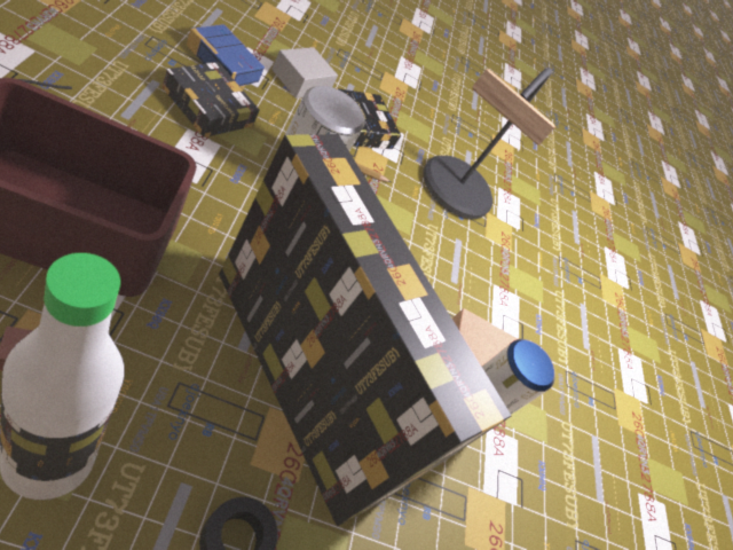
camera distance: the box @ [352, 330] less than the bin @ [63, 171]?
Yes.
How far into the scene is point [372, 298], counting from the camera?
40.9 cm.
Say the depth of point [41, 157].
57.2 cm.
When you look at this picture and think about how far things are from the camera, which would you say is nearer, point [118, 63] or point [360, 233]?
Point [360, 233].
Roughly how far is the bin @ [63, 171] from the box @ [352, 330] in the actual scene?
34.6 cm.
Taking depth into account, what's the distance between point [360, 233] and point [227, 508]?
23.1 cm.
